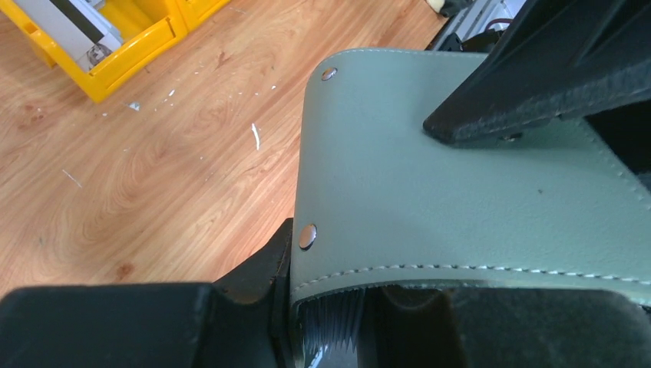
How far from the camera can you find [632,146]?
8.8 cm

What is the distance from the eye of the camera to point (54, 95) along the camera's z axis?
1.033 ft

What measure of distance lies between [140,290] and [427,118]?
0.08m

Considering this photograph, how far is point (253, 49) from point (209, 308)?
437mm

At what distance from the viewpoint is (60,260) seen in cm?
31.3

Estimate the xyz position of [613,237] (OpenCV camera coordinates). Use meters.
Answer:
(0.057, 0.010, 0.067)

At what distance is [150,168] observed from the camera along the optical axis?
356 millimetres

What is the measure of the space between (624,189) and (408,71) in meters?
0.06

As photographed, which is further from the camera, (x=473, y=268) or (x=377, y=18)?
(x=377, y=18)

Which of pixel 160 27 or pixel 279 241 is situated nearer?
pixel 279 241

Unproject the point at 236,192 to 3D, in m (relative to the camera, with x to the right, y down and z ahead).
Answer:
(-0.116, 0.006, 0.407)

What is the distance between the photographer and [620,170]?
0.08 metres

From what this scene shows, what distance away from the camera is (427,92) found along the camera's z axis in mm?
99

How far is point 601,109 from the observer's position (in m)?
0.07

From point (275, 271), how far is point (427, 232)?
0.138 feet

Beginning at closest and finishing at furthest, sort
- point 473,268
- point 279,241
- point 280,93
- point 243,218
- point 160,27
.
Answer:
point 473,268, point 279,241, point 160,27, point 243,218, point 280,93

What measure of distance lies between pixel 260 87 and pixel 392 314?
1.355ft

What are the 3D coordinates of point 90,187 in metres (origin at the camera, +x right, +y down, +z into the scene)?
(-0.240, 0.000, 0.328)

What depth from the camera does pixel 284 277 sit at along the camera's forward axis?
0.282 ft

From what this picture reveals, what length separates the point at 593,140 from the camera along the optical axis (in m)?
0.09

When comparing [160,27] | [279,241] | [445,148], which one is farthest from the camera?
[160,27]

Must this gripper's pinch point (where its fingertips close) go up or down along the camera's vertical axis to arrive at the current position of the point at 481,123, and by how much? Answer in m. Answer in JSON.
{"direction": "up", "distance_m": 0.034}

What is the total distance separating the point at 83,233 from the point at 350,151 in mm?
347

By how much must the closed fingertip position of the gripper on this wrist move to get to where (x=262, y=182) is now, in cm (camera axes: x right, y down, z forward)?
(-8.7, -2.5, 27.5)

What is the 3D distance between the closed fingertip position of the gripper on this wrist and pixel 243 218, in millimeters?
282

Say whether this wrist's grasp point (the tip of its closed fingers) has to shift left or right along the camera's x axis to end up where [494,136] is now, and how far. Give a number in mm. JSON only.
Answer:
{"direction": "right", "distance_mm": 41}

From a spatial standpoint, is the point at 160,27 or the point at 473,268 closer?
the point at 473,268
